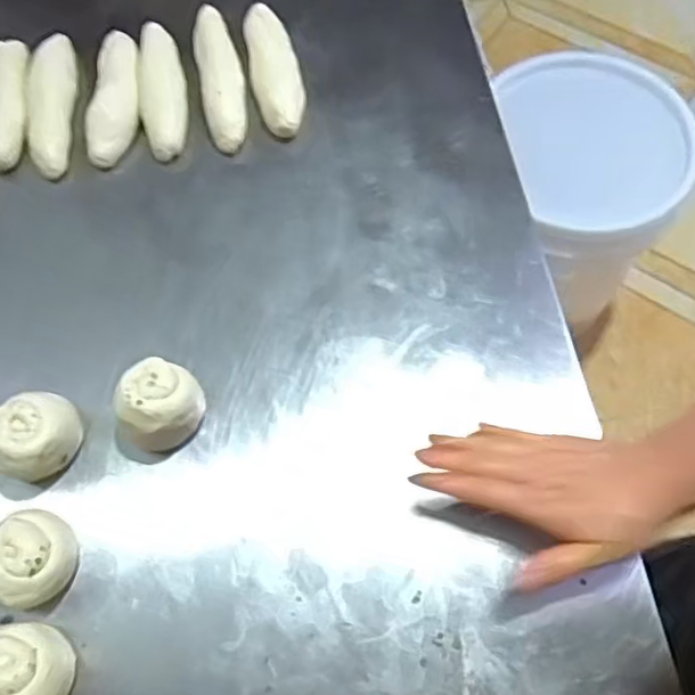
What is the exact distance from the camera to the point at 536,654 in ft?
1.479

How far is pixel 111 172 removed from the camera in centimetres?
63.4

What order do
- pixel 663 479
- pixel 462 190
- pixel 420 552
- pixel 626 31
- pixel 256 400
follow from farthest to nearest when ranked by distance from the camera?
pixel 626 31 → pixel 462 190 → pixel 256 400 → pixel 420 552 → pixel 663 479

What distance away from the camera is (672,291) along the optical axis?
4.514 feet

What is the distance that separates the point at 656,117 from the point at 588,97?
0.368 feet

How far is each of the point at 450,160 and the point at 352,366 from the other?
213mm

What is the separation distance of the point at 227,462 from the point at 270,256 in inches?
6.88

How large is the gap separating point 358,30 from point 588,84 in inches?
21.78

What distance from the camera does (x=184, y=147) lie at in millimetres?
624

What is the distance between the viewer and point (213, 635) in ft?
1.533

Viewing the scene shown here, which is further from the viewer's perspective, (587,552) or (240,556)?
(240,556)

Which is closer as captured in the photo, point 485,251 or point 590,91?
point 485,251

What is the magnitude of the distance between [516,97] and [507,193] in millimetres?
581

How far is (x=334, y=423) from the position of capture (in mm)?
534

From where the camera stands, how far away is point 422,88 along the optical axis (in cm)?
65.4

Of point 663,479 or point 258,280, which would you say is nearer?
point 663,479

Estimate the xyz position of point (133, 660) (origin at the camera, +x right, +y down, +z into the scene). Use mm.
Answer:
(-144, 211, 466)

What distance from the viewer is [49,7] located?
89.3 cm

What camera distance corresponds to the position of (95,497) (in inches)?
20.22

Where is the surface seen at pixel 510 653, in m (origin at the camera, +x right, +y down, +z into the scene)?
(0.107, 0.200, 0.451)

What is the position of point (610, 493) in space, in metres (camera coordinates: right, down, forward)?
(0.164, 0.091, 0.431)

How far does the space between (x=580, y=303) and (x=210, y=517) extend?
92.3cm

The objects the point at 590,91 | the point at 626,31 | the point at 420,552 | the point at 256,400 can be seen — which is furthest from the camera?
the point at 626,31
